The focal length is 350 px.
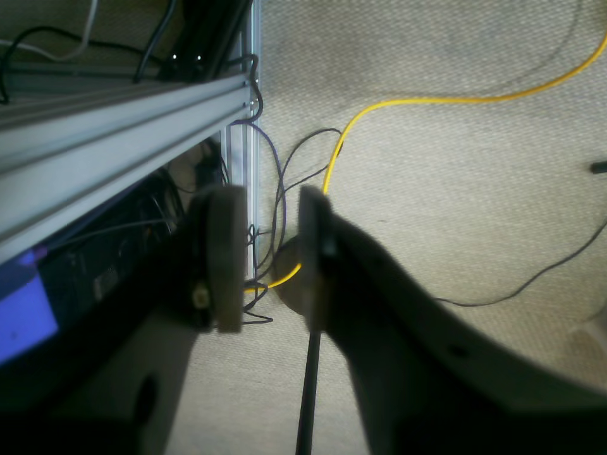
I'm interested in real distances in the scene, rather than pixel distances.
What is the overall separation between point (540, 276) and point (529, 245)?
8.3 cm

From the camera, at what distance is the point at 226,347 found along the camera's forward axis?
871mm

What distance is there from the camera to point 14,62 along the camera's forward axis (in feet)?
1.948

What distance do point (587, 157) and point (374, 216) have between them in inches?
14.27

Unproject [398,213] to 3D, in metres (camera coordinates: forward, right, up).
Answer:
(0.715, 0.187, 0.028)

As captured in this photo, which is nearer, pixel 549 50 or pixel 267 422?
pixel 549 50

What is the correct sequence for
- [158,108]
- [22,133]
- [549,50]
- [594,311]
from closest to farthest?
[22,133] → [158,108] → [549,50] → [594,311]

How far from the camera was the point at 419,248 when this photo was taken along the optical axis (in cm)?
74.6

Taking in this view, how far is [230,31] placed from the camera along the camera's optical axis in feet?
1.423

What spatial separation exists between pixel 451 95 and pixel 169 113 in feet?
1.557

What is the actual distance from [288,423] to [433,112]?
2.887ft

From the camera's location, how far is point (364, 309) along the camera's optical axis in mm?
77

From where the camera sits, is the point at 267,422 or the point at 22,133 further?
the point at 267,422

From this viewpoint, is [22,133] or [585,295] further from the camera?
[585,295]

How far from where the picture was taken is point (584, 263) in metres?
0.724

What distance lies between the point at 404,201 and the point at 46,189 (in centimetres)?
61.3

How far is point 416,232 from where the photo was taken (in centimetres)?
73.0

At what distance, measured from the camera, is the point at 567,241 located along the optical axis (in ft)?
2.310

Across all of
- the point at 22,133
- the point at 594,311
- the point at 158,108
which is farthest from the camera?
the point at 594,311

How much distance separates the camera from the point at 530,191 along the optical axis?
0.666 meters

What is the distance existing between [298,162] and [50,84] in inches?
19.25

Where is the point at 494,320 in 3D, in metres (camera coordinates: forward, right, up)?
(0.814, 0.422, -0.206)

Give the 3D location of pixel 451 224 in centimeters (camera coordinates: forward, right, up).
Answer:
(71.3, 28.7, 0.7)
